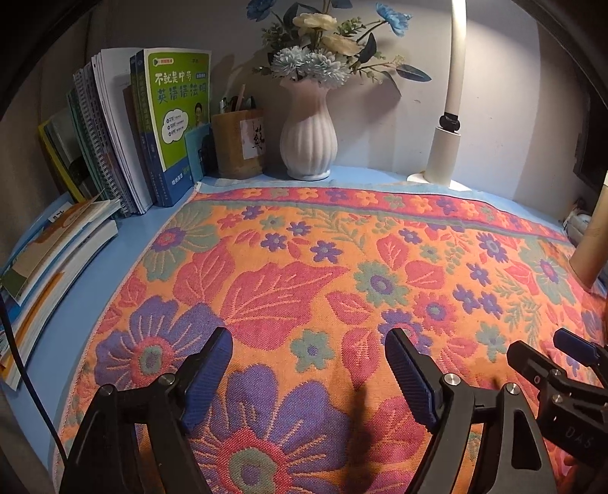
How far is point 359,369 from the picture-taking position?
0.437 feet

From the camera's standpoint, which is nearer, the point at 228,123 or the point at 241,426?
the point at 241,426

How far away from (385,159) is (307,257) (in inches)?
12.63

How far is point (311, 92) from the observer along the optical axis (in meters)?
0.264

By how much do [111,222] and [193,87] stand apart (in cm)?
26.4

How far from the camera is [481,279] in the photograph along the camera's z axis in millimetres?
188

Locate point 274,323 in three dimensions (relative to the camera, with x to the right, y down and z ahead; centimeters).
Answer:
(-2.1, 3.8, 15.8)

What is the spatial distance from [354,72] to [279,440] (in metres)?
0.419

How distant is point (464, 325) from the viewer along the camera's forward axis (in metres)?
0.153

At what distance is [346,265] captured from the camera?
20.2cm

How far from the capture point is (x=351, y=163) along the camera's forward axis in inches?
16.54

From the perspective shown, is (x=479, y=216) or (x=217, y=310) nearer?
(x=217, y=310)

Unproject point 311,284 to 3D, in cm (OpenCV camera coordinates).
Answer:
(0.5, 1.2, 18.6)

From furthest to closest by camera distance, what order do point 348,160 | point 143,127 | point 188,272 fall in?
point 348,160 → point 143,127 → point 188,272

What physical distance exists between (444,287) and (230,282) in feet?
0.609

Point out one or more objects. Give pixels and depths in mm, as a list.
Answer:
- white lamp (445, 152): 296 mm
- back stand upright books (171, 125): 264 mm
- flowered cloth (323, 274): 194 mm
- pen holder (239, 144): 338 mm

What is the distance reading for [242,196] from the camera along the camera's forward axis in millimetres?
292

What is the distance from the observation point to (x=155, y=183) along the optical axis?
0.293 m
